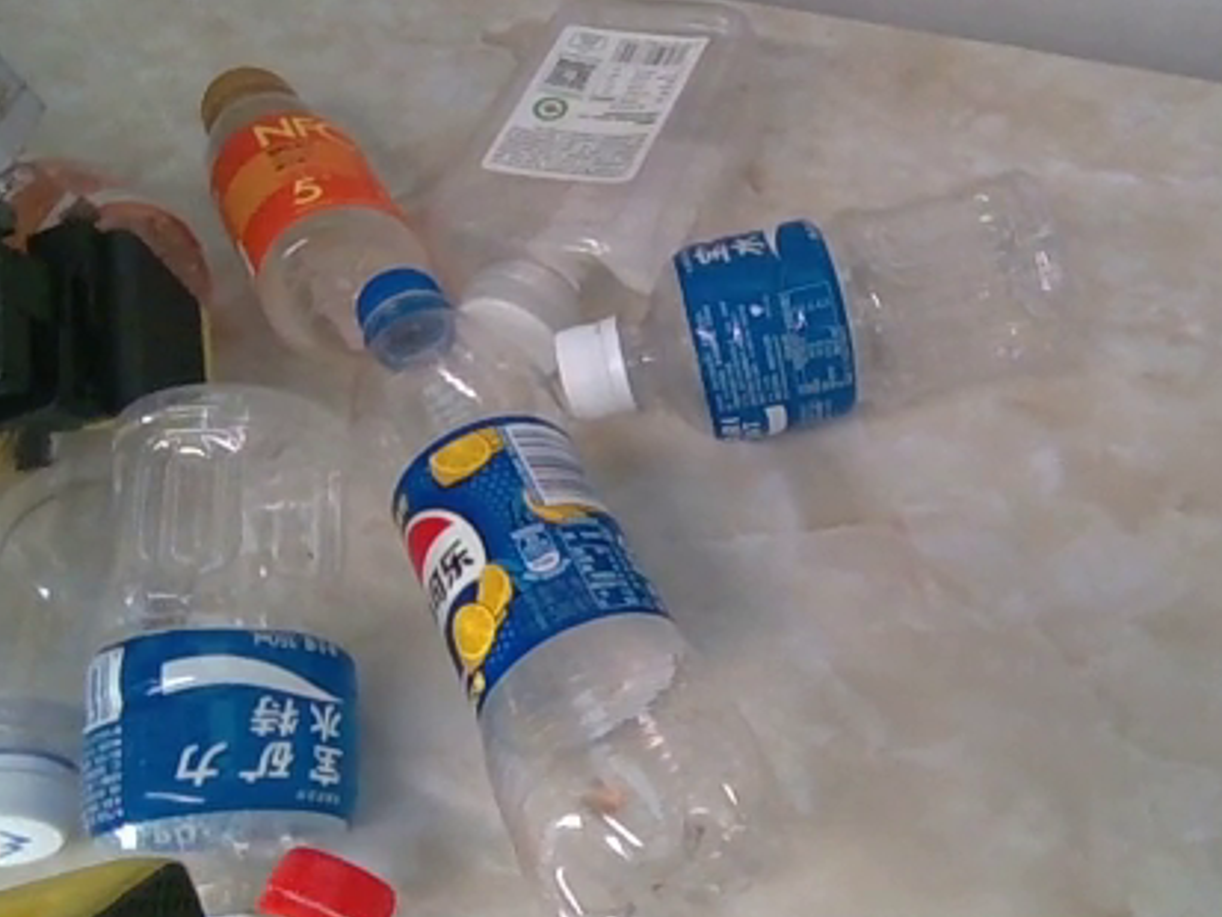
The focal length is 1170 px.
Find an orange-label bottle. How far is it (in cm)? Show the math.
Location: (285, 167)
Edge pixels: (221, 207), (361, 153)
Size in the image = √((361 - 221)² + (207 - 153)²) = 150 px
Real size ≈ 5.3 cm
Distance = focal length · real size / size in the image = 1170 · 5.3 / 150 = 41.3 cm
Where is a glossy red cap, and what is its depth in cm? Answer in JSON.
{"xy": [318, 891], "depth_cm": 26.8}
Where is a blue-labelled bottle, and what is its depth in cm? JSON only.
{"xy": [634, 791], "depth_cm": 26.8}
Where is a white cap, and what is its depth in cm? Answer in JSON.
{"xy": [4, 806], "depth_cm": 30.0}
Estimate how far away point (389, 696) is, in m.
0.347
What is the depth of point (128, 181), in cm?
51.6
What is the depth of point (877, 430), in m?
0.387
